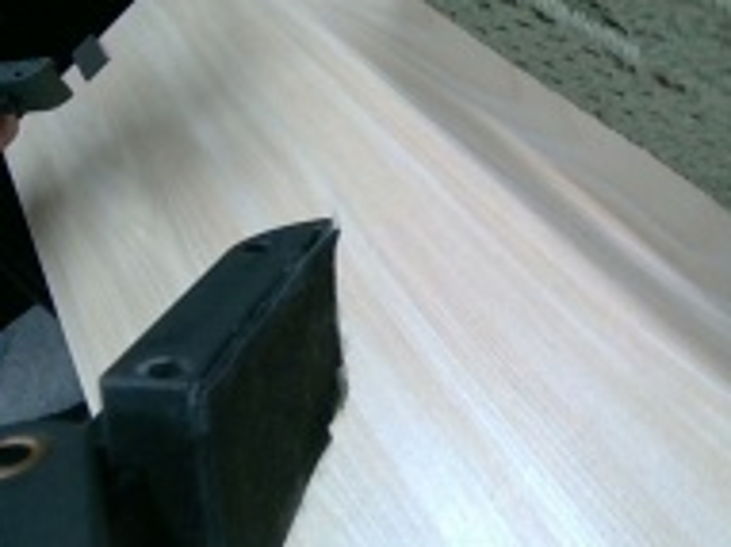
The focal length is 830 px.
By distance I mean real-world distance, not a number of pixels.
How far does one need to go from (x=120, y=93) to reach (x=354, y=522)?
1.176ft

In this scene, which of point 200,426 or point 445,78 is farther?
point 445,78

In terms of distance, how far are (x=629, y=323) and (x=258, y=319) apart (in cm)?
20.5

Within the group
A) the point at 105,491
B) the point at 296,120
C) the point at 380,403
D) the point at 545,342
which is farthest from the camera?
the point at 296,120

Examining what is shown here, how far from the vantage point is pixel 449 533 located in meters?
0.274

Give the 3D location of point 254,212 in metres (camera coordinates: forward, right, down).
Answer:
(0.414, -0.051, -0.030)

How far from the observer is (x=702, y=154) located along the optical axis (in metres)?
0.231

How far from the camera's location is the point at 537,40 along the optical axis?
280mm

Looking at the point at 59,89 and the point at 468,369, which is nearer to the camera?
the point at 468,369

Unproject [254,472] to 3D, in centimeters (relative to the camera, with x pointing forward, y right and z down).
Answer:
(7.9, -0.9, 1.8)

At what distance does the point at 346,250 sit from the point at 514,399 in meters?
0.115

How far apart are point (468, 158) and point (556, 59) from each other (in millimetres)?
68

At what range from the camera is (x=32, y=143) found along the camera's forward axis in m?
0.602

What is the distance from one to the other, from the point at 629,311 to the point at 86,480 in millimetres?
223

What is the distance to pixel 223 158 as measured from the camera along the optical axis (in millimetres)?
451

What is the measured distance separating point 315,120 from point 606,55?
205 millimetres

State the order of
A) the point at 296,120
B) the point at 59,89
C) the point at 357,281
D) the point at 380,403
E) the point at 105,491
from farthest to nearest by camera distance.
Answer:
the point at 296,120, the point at 59,89, the point at 357,281, the point at 380,403, the point at 105,491

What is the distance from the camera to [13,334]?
1961 millimetres

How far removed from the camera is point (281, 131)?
430 mm

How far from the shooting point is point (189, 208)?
1.476ft

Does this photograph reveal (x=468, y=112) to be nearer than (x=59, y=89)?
Yes

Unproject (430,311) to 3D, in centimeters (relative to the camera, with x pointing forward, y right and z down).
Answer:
(31.8, 2.6, 1.4)

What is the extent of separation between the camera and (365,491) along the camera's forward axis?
0.993ft
